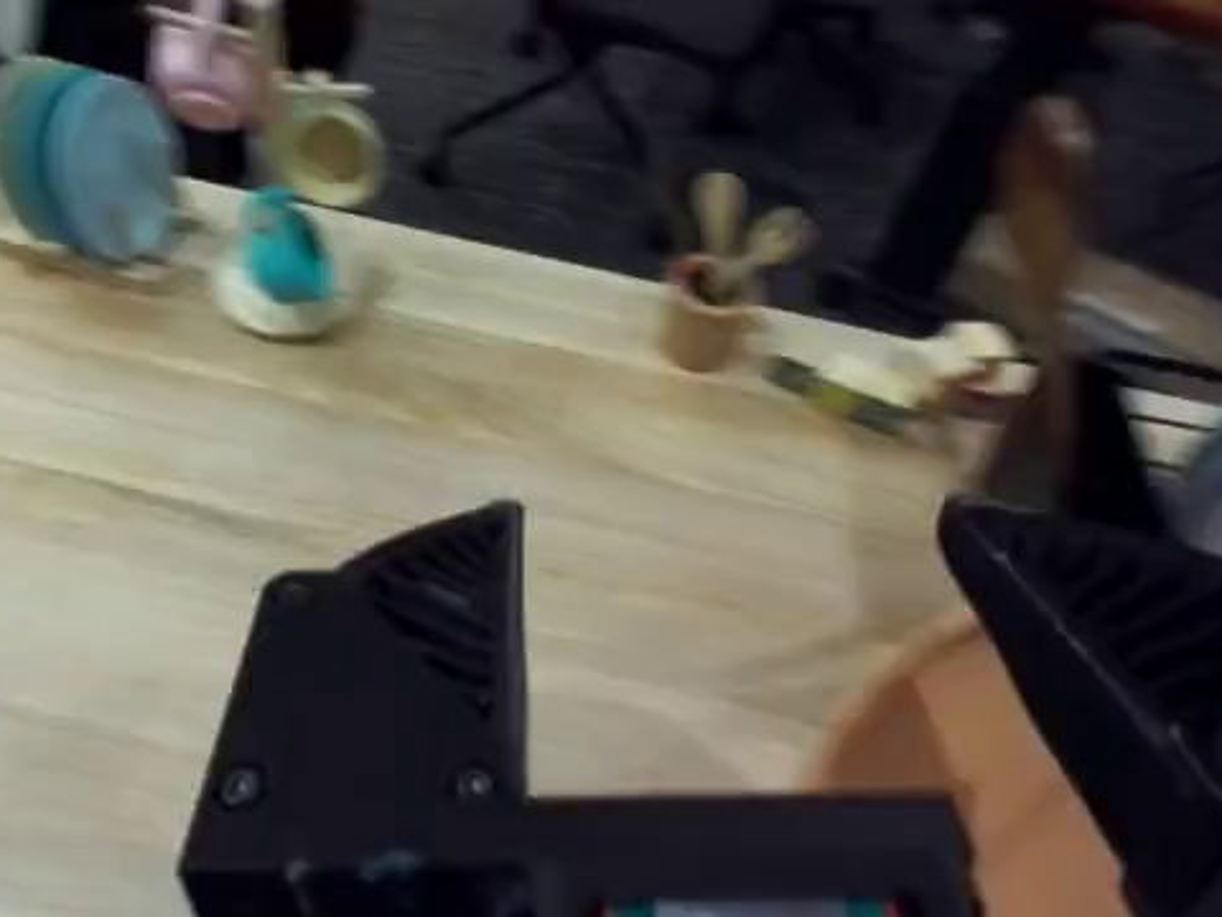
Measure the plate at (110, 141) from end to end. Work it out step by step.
Actual size ≈ 11.6 cm
Endpoints: (110, 77), (110, 261)
Size in pixels = 261 − 77 = 184 px
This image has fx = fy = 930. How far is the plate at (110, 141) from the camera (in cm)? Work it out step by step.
Distance from the camera = focal length × actual size ÷ size in pixels = 930 × 11.6 ÷ 184 = 58.6 cm
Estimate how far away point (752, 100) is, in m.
2.400
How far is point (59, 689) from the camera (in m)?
0.485
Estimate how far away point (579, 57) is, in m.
1.990
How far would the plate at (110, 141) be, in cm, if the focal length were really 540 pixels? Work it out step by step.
Distance from the camera = focal length × actual size ÷ size in pixels = 540 × 11.6 ÷ 184 = 34.0 cm
